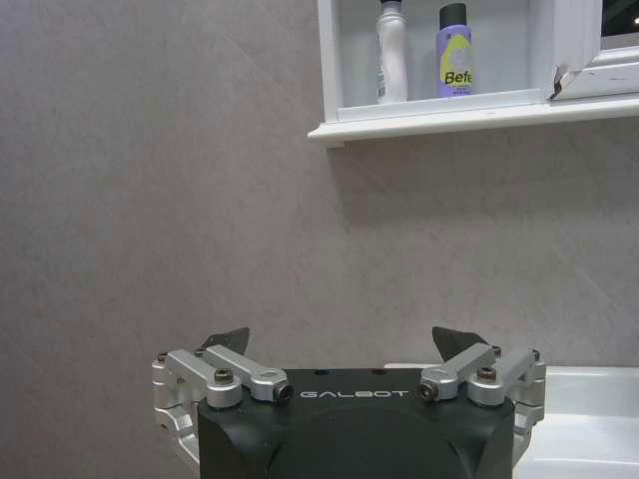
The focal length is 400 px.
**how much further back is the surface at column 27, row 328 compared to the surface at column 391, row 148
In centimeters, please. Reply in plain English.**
Looks like 19.8 centimeters.

